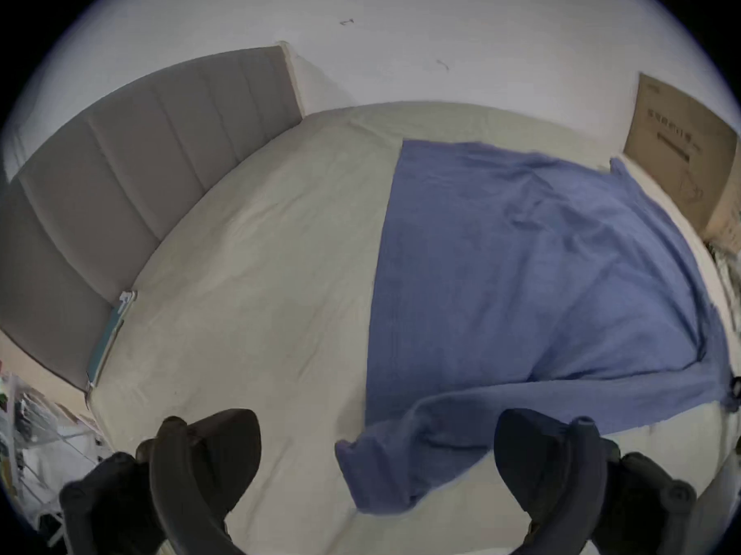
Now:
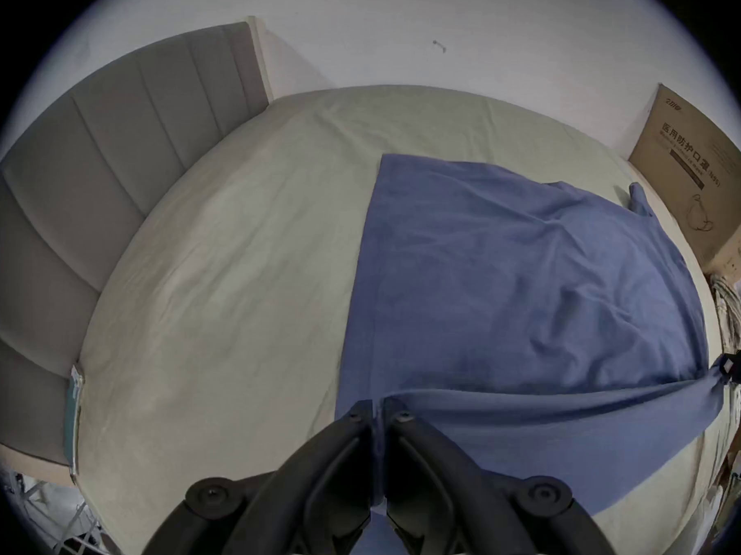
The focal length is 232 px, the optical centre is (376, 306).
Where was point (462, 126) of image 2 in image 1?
[462, 125]
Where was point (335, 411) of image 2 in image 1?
[379, 251]
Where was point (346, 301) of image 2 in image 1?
[385, 203]
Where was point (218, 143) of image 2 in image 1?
[264, 144]
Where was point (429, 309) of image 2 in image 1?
[439, 205]
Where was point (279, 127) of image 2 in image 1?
[318, 130]
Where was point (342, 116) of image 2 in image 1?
[368, 122]
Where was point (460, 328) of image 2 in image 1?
[460, 212]
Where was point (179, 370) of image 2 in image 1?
[252, 253]
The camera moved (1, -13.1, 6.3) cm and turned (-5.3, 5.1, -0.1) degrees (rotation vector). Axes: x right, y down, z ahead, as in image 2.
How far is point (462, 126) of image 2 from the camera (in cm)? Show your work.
Same point in image 1: (462, 125)
Lens distortion: too large to triangulate
Depth by eye ≈ 32.1 cm
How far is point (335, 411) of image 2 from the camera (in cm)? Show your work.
Same point in image 1: (379, 251)
Lens distortion: too large to triangulate
Depth by eye ≈ 13.1 cm
